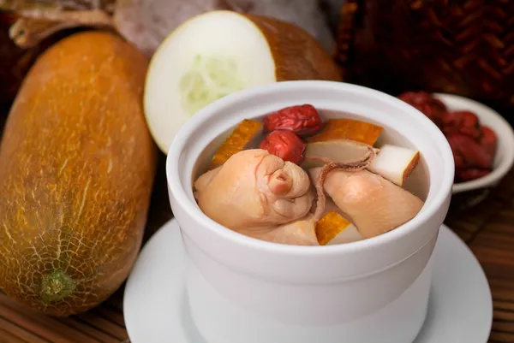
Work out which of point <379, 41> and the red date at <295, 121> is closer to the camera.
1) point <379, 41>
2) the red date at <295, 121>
2) the red date at <295, 121>

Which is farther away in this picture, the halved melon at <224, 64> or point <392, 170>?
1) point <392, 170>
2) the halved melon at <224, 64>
2) the halved melon at <224, 64>

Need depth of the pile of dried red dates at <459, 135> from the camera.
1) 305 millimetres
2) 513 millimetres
2) 513 millimetres

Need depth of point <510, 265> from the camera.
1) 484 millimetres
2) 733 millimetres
1) 484 millimetres

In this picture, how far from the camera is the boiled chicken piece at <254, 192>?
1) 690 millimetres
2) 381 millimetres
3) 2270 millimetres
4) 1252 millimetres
2) 381 millimetres

